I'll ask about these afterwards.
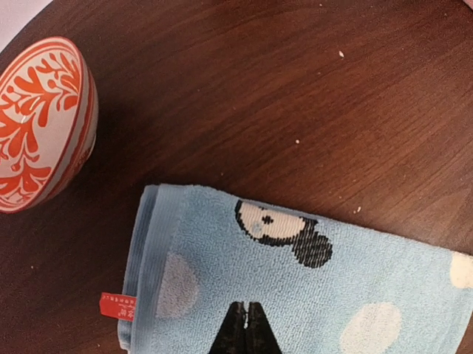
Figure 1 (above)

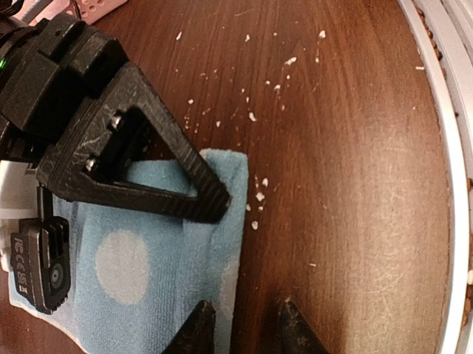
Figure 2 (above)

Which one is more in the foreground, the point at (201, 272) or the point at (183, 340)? the point at (183, 340)
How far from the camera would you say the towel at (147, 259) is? 13 centimetres
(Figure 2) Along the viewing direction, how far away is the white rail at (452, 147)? 10 centimetres
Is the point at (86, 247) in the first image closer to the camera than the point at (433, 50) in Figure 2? no
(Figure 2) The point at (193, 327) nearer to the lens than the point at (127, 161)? yes
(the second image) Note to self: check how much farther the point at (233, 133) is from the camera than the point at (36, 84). 8 centimetres
